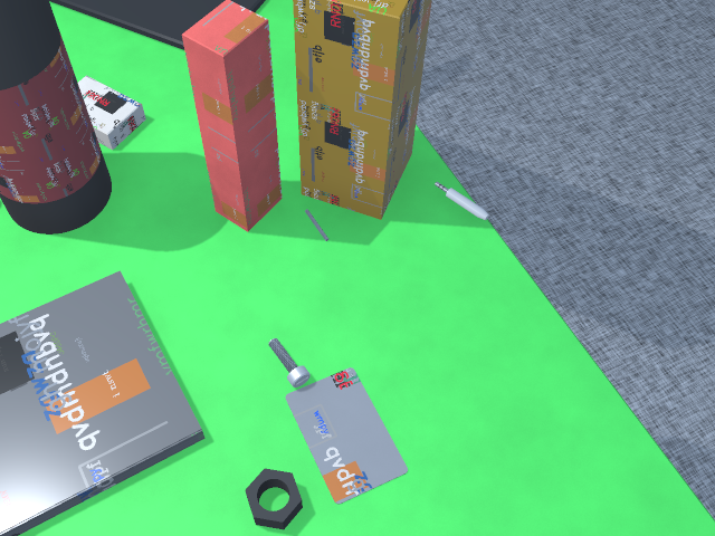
Input: So how far is the surface at [60, 57] from the plug @ [464, 202]? Give it in centimeters.
Output: 33
Input: The box @ [236, 111] closer than the surface at [536, 150]?
Output: Yes.
Input: Distance of the plug @ [464, 202] from the lens? Give it in centimeters.
Output: 65
Input: Is the surface at [428, 61] further away from the camera than the surface at [346, 475]?
Output: Yes.
Input: If I drew a straight line from the box @ [236, 111] to the surface at [536, 150], how long would it be? Give it in centimeters.
Output: 129
Input: Looking at this photo, is the surface at [523, 240] farther from the camera than the surface at [321, 331]?
Output: Yes.
